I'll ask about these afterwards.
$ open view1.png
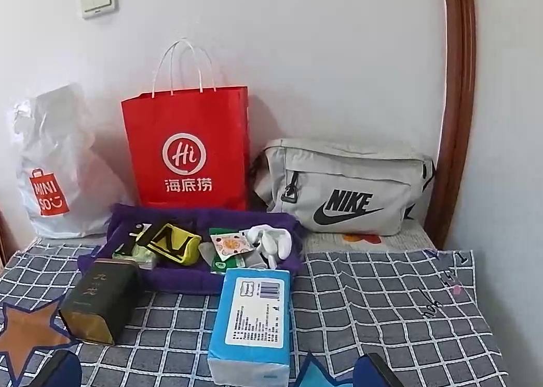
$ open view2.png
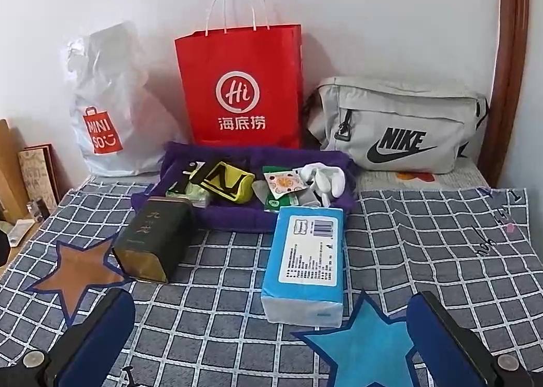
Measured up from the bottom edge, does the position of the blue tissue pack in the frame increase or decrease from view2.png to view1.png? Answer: decrease
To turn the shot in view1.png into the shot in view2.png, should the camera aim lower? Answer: yes
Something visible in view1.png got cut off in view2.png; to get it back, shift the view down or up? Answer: up
